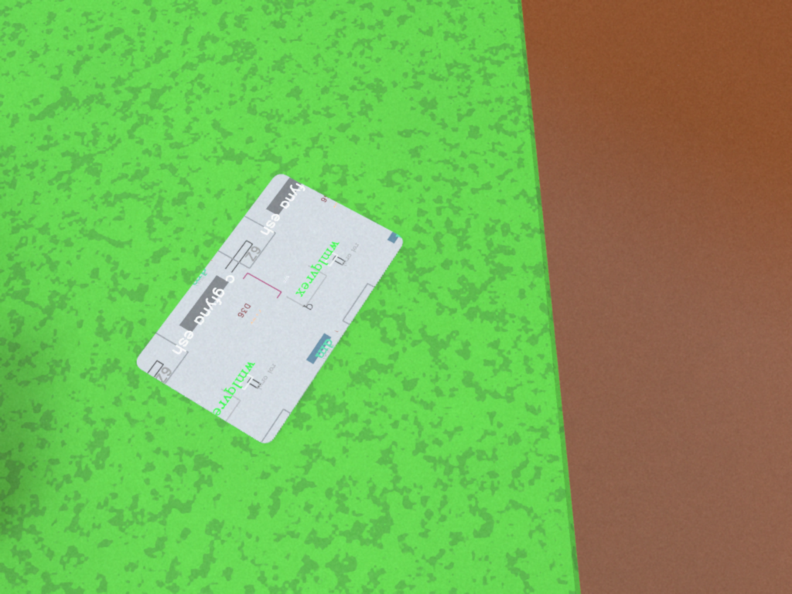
Input: Which one is closer to the lens, the point at (279, 196) or the point at (356, 584), in this image? Tell me briefly.
Output: The point at (356, 584) sits closer.
Input: Between the card at (271, 307) and the point at (25, 248), what's the distance? Tell me briefly.
Output: ~9cm
Input: Estimate depth: the card at (271, 307). Tell me briefly.
Output: Maybe 30cm.
Input: In this picture, how far from the camera is the point at (25, 248)? Tell me briefly.
Output: That's 31cm.
Input: how far between the point at (116, 504) and the point at (312, 213)
Tell me briefly.
Output: My estimate is 12cm.
Input: Find the depth of the point at (116, 504). Tell me briefly.
Output: The depth is 27cm.
